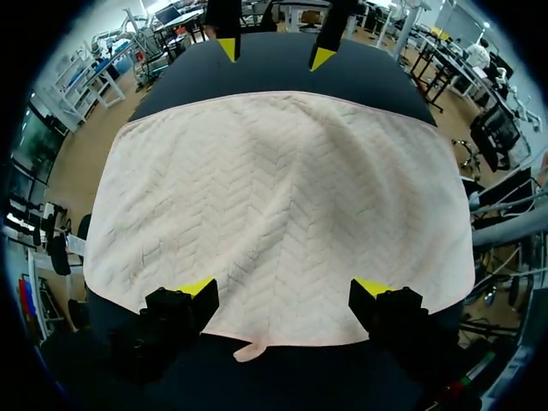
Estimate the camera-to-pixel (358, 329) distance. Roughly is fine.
16 centimeters

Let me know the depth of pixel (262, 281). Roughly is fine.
18 centimeters

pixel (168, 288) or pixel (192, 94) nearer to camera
Pixel (168, 288)

